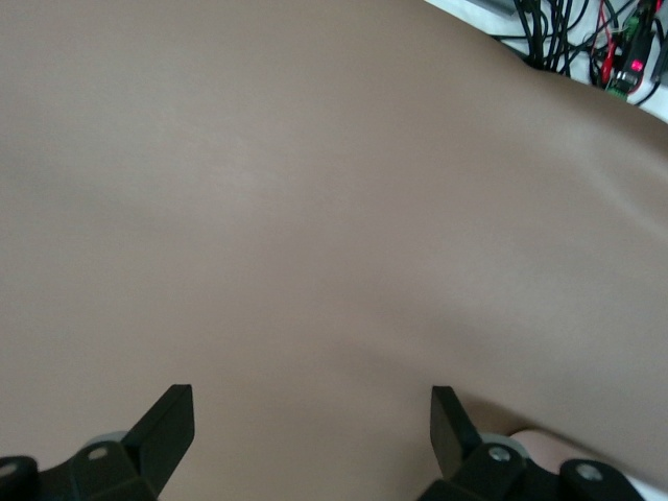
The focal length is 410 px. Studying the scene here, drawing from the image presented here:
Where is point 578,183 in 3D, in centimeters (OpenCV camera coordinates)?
(31.2, -9.3, 51.8)

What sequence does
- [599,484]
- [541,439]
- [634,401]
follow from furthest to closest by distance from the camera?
[634,401] → [541,439] → [599,484]

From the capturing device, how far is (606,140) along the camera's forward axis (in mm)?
516

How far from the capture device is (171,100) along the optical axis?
49.3 cm

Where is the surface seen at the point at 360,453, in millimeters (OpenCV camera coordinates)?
(31, 262, 531)

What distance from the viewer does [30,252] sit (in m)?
0.499

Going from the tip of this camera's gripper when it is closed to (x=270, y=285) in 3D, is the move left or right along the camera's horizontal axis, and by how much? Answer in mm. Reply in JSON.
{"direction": "left", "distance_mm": 74}

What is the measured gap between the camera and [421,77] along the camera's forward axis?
19.77 inches

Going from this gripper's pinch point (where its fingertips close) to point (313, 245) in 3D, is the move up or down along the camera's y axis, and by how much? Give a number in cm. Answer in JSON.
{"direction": "up", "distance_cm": 7.4}

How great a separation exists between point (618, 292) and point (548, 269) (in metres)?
0.101

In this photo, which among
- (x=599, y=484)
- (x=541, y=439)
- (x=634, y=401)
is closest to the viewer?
(x=599, y=484)

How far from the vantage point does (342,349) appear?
52.1 cm

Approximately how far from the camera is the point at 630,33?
0.498 metres

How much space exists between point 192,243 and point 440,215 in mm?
315

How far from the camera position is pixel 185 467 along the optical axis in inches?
20.63

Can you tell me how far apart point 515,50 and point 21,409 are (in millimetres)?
778

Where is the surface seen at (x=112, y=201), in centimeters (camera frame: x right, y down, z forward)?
(-27.9, -6.6, 49.8)

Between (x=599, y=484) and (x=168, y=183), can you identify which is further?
(x=168, y=183)

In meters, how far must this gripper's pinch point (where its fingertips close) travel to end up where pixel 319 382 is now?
0.373

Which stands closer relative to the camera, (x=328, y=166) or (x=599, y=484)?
(x=599, y=484)

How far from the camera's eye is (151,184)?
1.637 feet

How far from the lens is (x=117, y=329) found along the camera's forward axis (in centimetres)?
50.9

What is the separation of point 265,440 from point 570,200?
504mm

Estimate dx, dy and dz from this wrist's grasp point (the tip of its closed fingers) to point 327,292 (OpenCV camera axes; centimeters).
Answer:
(-0.2, -1.4, 35.1)

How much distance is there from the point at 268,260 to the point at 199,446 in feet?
0.851

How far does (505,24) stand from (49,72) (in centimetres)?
56.8

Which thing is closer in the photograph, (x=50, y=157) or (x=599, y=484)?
(x=599, y=484)
